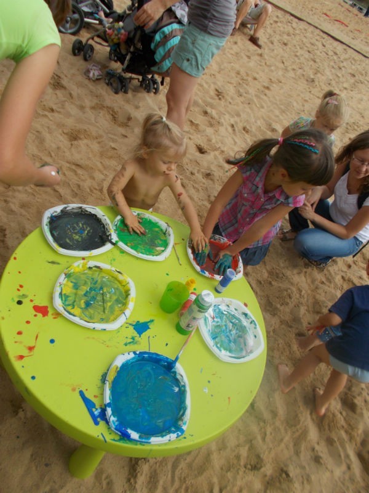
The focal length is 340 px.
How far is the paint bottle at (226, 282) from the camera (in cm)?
146.1
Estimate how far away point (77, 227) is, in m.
1.47
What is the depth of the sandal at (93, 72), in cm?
320.7
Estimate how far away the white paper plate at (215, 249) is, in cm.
162.0
